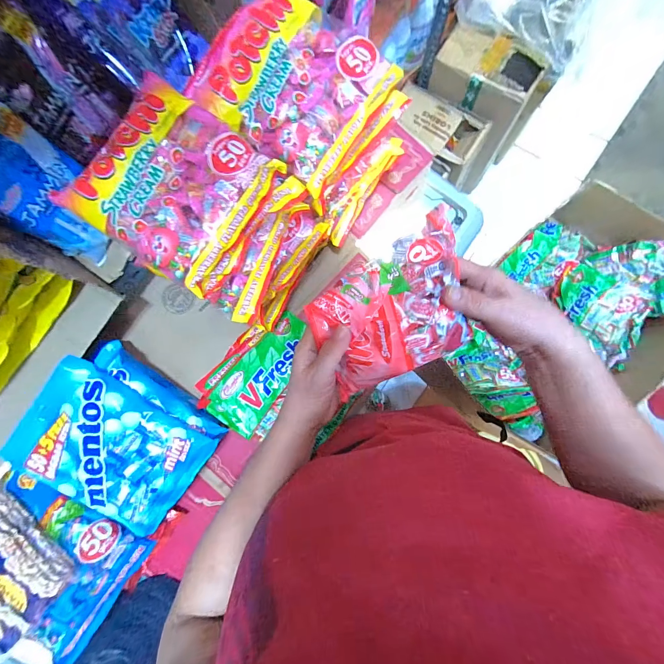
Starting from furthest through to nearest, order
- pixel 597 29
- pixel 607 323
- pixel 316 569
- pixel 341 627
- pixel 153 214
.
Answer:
pixel 597 29 → pixel 607 323 → pixel 153 214 → pixel 316 569 → pixel 341 627

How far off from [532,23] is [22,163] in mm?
1203

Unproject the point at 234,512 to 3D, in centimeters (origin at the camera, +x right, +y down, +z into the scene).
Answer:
(-9.3, 17.1, 30.2)

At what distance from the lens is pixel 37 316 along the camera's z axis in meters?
0.377

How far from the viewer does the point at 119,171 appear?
0.957ft

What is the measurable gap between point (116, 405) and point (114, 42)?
0.414 m

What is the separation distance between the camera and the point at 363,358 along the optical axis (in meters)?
0.314

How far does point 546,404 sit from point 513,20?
3.646 ft

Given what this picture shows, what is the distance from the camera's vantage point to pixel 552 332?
0.281 m

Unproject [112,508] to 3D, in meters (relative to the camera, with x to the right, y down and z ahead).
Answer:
(-0.259, 0.208, 0.374)

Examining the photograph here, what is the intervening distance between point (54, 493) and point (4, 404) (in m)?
0.133

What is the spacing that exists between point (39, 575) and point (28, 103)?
48.6 centimetres

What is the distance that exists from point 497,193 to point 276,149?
1392 millimetres

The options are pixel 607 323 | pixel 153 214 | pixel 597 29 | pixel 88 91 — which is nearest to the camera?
pixel 153 214

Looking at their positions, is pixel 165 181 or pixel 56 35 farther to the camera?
pixel 56 35

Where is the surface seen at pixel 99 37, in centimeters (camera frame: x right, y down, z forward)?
(-26.2, -33.1, 35.8)

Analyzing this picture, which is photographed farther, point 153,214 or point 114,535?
point 114,535

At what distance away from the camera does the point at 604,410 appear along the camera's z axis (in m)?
0.281

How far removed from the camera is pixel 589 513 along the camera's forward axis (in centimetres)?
18.7

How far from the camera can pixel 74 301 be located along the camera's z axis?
395 millimetres

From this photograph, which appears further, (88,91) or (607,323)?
(607,323)

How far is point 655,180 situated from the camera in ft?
4.183

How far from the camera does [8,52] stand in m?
0.312
